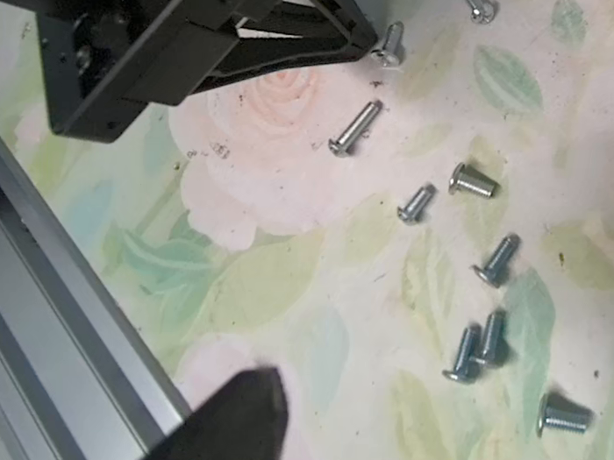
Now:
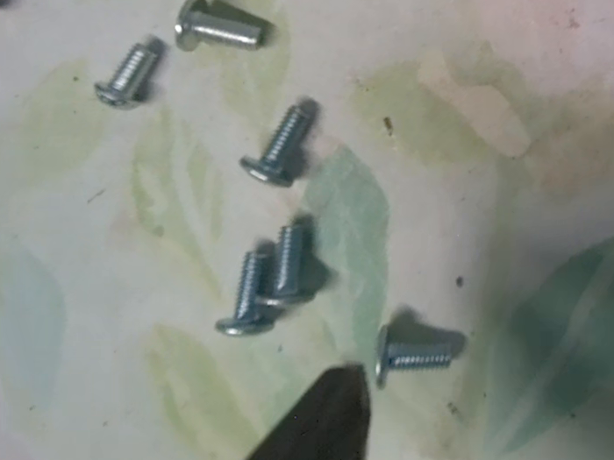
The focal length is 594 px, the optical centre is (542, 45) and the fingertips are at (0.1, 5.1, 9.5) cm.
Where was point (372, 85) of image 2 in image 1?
[554, 231]
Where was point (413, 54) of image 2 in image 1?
[582, 215]
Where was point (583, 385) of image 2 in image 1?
out of view
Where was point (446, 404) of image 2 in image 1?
out of view
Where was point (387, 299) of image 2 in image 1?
[547, 377]
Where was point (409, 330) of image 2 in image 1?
[560, 402]
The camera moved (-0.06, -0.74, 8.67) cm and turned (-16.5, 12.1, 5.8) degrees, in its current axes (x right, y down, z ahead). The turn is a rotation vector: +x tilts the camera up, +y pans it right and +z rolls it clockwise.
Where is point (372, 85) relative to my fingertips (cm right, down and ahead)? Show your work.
In image 1: (554, 231)
Lens distortion: small
Without the rotation = (554, 231) rotated by (16.5, -12.1, -5.8) degrees = (439, 60)
Parallax in x = 439 − 372 = 67 px
Pixels from centre = 439 − 542 = -103 px
Depth = (focal length × move right − pixels from centre × move ahead) / parallax = (594 × (-0.06) − (-103) × 8.67) / 67 = (-35.64 − (-893.01)) / 67 = 857.37 / 67 = 12.8 cm
Right of the camera = (x − centre x) × depth / focal length = (372 − 542) × 12.8 / 594 = -3.7 cm
Down from the camera = (y − centre y) × depth / focal length = (85 − 45) × 12.8 / 594 = 0.9 cm
From the fingertips = (right, down, depth) − fingertips = (-3.7, 0.9, 12.8) − (0.1, 5.1, 9.5) = (-3.8, -4.2, 3.3) cm
Between the fingers? no
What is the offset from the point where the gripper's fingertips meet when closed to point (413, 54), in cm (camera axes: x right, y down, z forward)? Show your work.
In image 1: (582, 215)
Lens distortion: small
Without the rotation = (582, 215) rotated by (16.5, -12.1, -5.8) degrees = (464, 41)
Parallax in x = 464 − 413 = 51 px
Pixels from centre = 464 − 542 = -78 px
Depth = (focal length × move right − pixels from centre × move ahead) / parallax = (594 × (-0.06) − (-78) × 8.67) / 51 = (-35.64 − (-676.26)) / 51 = 640.62 / 51 = 12.6 cm
Right of the camera = (x − centre x) × depth / focal length = (413 − 542) × 12.6 / 594 = -2.7 cm
Down from the camera = (y − centre y) × depth / focal length = (54 − 45) × 12.6 / 594 = 0.2 cm
From the fingertips = (right, down, depth) − fingertips = (-2.7, 0.2, 12.6) − (0.1, 5.1, 9.5) = (-2.8, -4.9, 3.1) cm
Between the fingers? no
